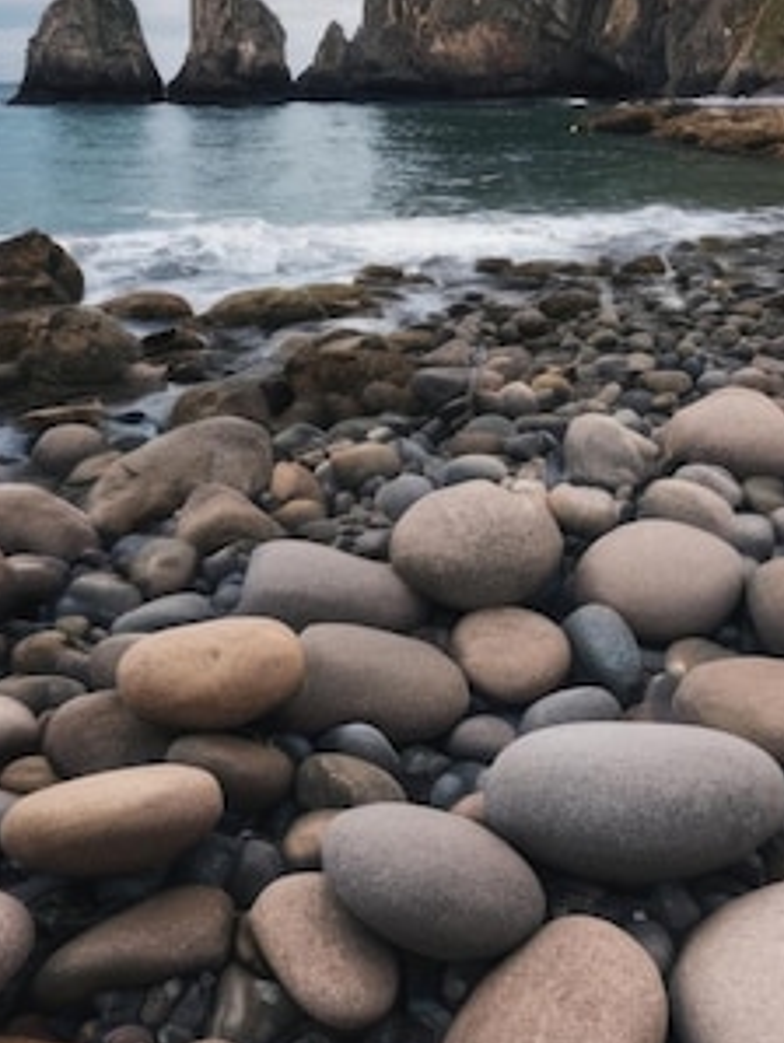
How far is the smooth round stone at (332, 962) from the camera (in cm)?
183.4
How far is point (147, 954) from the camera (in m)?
1.849
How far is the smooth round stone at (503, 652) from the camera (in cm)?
279.1
